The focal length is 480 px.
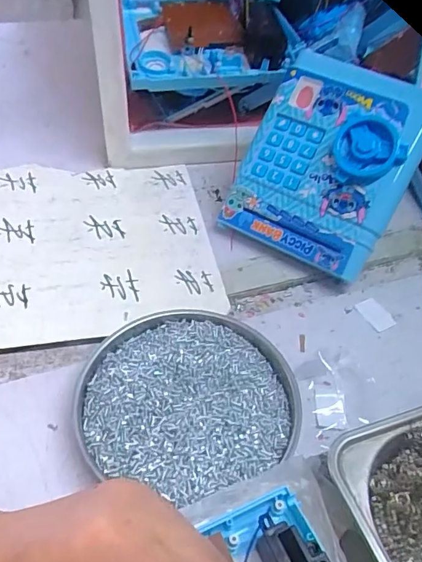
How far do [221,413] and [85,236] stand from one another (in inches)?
8.07

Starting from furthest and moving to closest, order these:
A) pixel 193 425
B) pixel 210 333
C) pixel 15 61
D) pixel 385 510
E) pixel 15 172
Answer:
pixel 15 61 → pixel 15 172 → pixel 210 333 → pixel 193 425 → pixel 385 510

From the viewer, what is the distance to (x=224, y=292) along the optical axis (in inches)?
14.99

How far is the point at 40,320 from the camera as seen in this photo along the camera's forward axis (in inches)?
13.71

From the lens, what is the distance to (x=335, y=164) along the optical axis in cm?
38.8

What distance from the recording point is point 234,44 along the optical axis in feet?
1.628

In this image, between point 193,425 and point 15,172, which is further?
point 15,172

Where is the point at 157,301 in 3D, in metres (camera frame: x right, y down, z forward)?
(-0.041, 0.016, 0.372)

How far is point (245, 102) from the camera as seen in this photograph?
531mm

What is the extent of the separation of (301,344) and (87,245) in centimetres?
19.7

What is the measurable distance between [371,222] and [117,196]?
0.767 ft

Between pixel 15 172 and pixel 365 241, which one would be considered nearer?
pixel 365 241

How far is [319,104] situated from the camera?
0.402m

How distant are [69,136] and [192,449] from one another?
38.2 centimetres

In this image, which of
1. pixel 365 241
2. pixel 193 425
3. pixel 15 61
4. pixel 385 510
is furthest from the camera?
pixel 15 61

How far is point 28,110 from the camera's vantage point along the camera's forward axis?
555 mm

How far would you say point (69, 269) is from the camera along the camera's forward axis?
1.273 feet

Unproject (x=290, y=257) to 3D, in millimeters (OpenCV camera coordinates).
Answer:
(66, -20, 404)

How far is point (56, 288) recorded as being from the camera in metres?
0.372

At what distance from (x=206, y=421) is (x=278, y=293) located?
137 mm

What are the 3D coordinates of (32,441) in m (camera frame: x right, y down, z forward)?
(-0.112, 0.101, 0.299)

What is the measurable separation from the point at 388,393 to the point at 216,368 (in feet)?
0.409

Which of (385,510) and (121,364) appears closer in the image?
(385,510)
